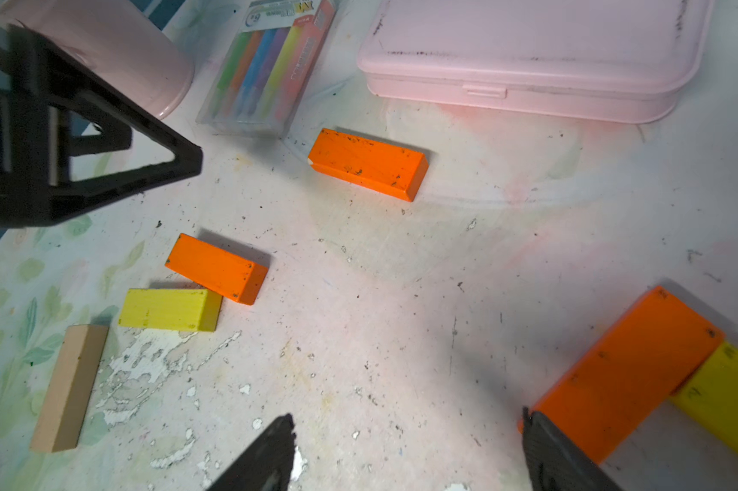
Can you tell me the distance from the gripper's fingers to the yellow block at column 736, row 397 in m?
0.131
Along the approach direction, how far is the pink case at column 582, row 56 past the fingertips in m?
0.121
For the hand to aim right at the orange block at column 387, row 169, up or down according to its camera?
up
Looking through the wrist camera, do I go up or down to face the pink case at column 582, row 56 head-on?
up
Ignoring left-right and up-down, how far ahead of the fingers along the approach axis is the orange block at column 387, row 169 in m?
0.139
